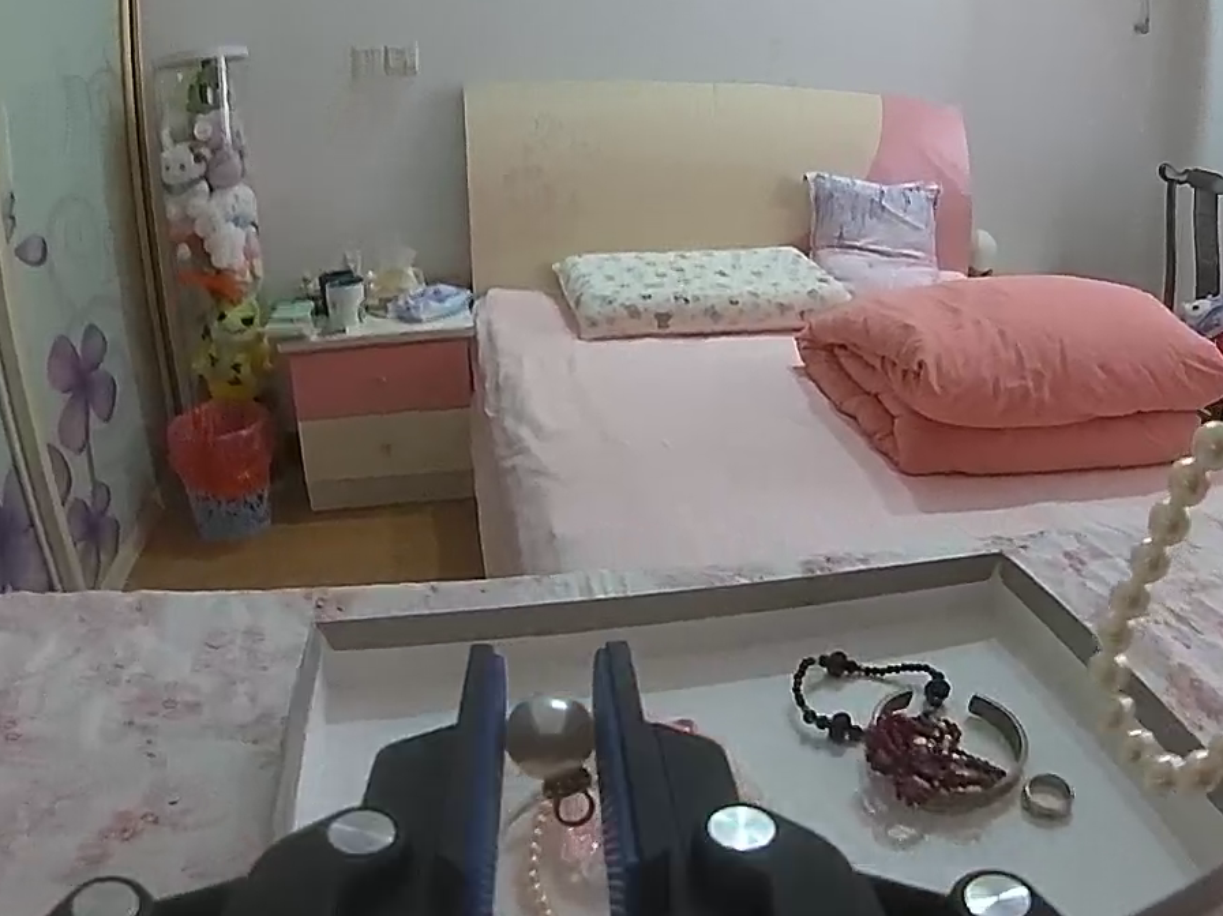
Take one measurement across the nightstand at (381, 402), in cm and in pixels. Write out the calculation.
Actual size ≈ 46.8 cm
Edges: (374, 317), (391, 503)
Size in the image = √((391 - 374)² + (503 - 317)²) = 187 px
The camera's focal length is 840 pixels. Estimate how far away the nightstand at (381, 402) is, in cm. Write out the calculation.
Distance = focal length × actual size / size in the image = 840 × 46.8 / 187 = 210.2 cm
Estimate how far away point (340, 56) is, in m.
1.964
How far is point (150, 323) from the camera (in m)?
2.084
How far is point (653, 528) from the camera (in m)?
1.103
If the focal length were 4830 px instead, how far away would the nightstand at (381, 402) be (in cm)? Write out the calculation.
Distance = focal length × actual size / size in the image = 4830 × 46.8 / 187 = 1208.8 cm
